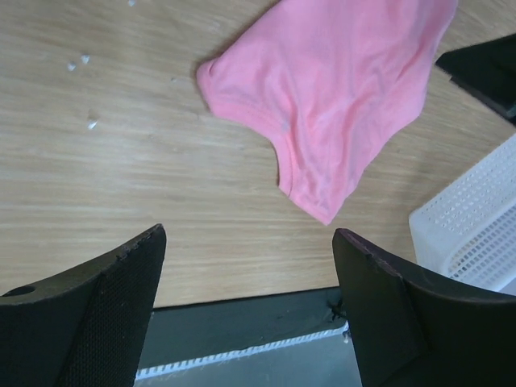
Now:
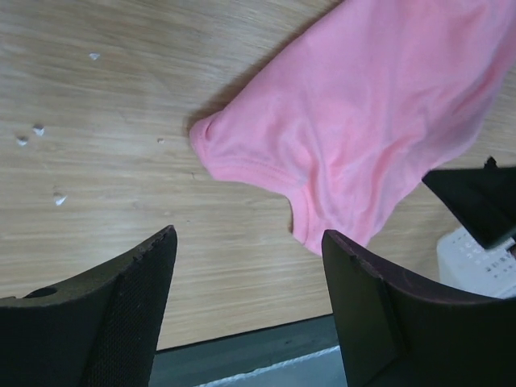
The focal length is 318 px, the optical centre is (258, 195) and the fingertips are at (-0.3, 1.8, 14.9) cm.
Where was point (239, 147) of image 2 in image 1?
[234, 87]
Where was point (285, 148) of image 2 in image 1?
[269, 92]
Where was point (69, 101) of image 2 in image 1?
[110, 37]
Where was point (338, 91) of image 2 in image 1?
[308, 48]
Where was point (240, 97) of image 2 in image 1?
[235, 44]
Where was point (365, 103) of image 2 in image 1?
[330, 61]
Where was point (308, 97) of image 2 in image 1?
[286, 48]
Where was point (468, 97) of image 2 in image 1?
[410, 64]
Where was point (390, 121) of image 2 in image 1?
[351, 78]
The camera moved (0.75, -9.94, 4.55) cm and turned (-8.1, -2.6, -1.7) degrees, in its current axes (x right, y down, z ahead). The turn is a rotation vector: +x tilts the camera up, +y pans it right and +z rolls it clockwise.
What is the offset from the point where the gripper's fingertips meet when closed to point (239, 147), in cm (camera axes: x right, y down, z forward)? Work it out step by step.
Match in image 1: (234, 87)
Lens distortion: small
With the camera's turn undone = (234, 87) rotated by (8.1, 2.6, 1.7) degrees = (252, 34)
Shift in y = 34 - 147 = -113 px
Pixels from centre = 34 - 195 = -161 px
Depth = (focal length * move down - pixels from centre * move ahead) / shift = (318 * (-9.94) - (-161) * 4.55) / (-113) = (-3160.92 - (-732.55)) / (-113) = -2428.37 / (-113) = 21.5 cm
Right of the camera = (x - centre x) * depth / focal length = (239 - 258) * 21.5 / 318 = -1.3 cm
Down from the camera = (y - centre y) * depth / focal length = (147 - 195) * 21.5 / 318 = -3.2 cm
Offset = (right, down, depth) - fingertips = (-1.3, -3.2, 21.5) - (-0.3, 1.8, 14.9) = (-1.0, -5.0, 6.6) cm
Between the fingers? no
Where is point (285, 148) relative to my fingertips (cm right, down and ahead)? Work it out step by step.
Match in image 1: (269, 92)
Lens distortion: small
With the camera's turn undone = (269, 92) rotated by (8.1, 2.6, 1.7) degrees = (289, 40)
Shift in y = 40 - 148 = -108 px
Pixels from centre = 40 - 195 = -155 px
Depth = (focal length * move down - pixels from centre * move ahead) / shift = (318 * (-9.94) - (-155) * 4.55) / (-108) = (-3160.92 - (-705.25)) / (-108) = -2455.67 / (-108) = 22.7 cm
Right of the camera = (x - centre x) * depth / focal length = (285 - 258) * 22.7 / 318 = 1.9 cm
Down from the camera = (y - centre y) * depth / focal length = (148 - 195) * 22.7 / 318 = -3.4 cm
Offset = (right, down, depth) - fingertips = (1.9, -3.4, 22.7) - (-0.3, 1.8, 14.9) = (2.2, -5.2, 7.8) cm
Between the fingers? no
